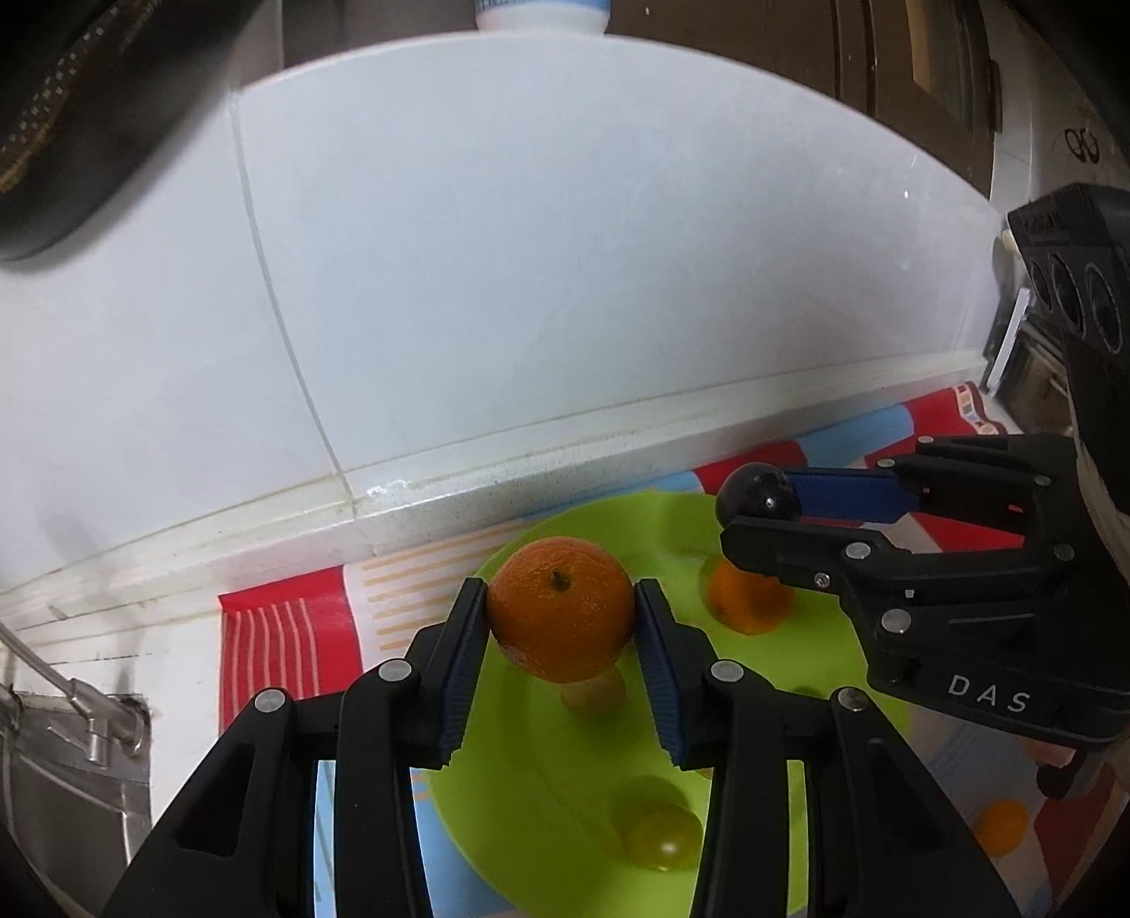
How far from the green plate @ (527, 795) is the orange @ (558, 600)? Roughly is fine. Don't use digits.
Ten centimetres.
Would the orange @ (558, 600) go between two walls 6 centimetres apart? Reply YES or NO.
YES.
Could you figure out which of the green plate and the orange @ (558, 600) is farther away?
The green plate.
